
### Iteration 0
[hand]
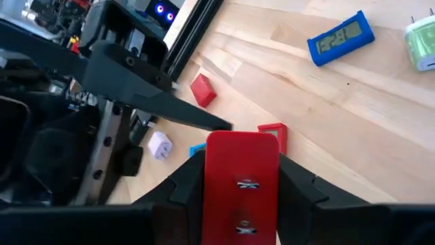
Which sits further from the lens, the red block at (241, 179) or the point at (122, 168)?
point at (122, 168)


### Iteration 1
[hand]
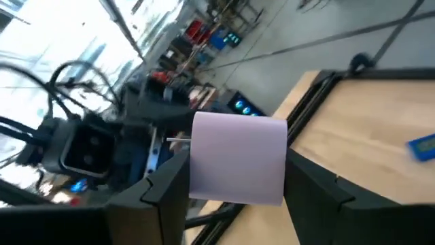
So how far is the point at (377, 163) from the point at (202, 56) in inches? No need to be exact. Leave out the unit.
222

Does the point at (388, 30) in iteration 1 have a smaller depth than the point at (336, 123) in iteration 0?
Nope.

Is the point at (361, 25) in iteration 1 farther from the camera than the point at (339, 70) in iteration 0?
Yep.

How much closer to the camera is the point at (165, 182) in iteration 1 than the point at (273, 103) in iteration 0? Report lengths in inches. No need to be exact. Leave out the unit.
9

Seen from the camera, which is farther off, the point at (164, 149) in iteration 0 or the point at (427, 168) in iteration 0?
point at (164, 149) in iteration 0

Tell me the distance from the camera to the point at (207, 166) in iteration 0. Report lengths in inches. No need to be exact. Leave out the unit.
3

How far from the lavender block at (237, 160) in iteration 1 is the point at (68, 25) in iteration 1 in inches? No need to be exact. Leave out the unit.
191

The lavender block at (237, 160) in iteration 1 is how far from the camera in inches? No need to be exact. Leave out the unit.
4

